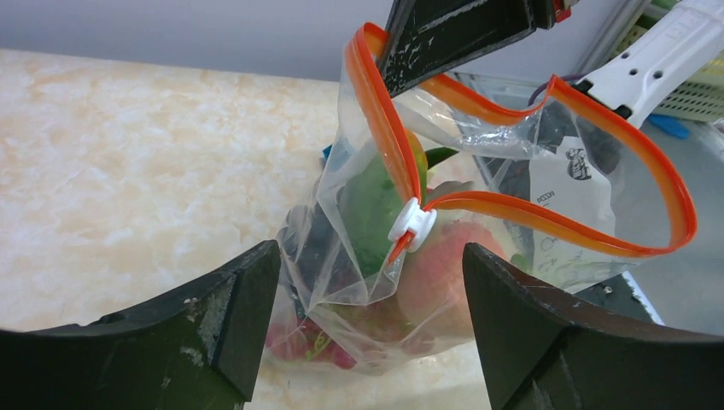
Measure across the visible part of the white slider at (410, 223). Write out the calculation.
Physical size ≈ 1.1 cm
Opposite edges: (398, 216), (428, 235)
Size in the image = √((428 − 398)² + (235 − 216)²) = 36 px
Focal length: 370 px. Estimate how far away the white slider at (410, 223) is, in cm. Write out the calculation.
Distance = focal length × physical size / size in the image = 370 × 1.1 / 36 = 11.3 cm
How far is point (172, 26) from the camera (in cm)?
53.0
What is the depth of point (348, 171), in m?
0.15
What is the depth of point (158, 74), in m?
0.50
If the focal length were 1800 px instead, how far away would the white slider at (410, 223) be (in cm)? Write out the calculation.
Distance = focal length × physical size / size in the image = 1800 × 1.1 / 36 = 55.0 cm
